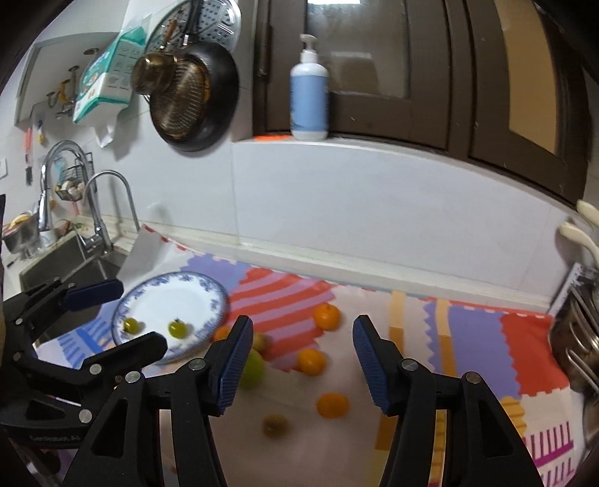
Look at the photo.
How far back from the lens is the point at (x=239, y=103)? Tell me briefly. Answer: The point at (x=239, y=103) sits about 33.1 cm away.
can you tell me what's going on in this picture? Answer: a robot gripper is reaching over a kitchen counter with a colorful patterned cloth, where small orange and green fruits are scattered near a sink.
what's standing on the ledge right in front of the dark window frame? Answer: a pump bottle
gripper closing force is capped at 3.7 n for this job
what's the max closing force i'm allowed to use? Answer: 3.7 n
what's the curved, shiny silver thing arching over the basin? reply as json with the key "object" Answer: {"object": "faucet"}
